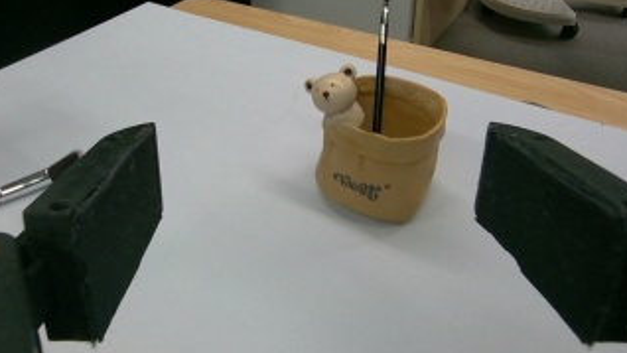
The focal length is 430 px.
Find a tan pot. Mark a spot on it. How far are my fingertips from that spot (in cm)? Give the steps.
Where the fingertips would meet: at (314, 145), depth ≈ 11.2 cm
Tan pot: at (375, 166), depth ≈ 26.3 cm
Ahead = object depth - fingertip depth = 26.3 - 11.2 = 15.1 cm
Right of the fingertips ≈ 4.9 cm
Down from the fingertips ≈ 2.2 cm
Total distance = √(ahead² + right² + down²) = √(15.1² + 4.9² + 2.2²) = 16.0 cm
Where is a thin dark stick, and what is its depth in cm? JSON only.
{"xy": [379, 85], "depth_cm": 29.5}
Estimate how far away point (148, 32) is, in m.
0.586
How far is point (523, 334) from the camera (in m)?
0.227
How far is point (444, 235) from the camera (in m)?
0.282
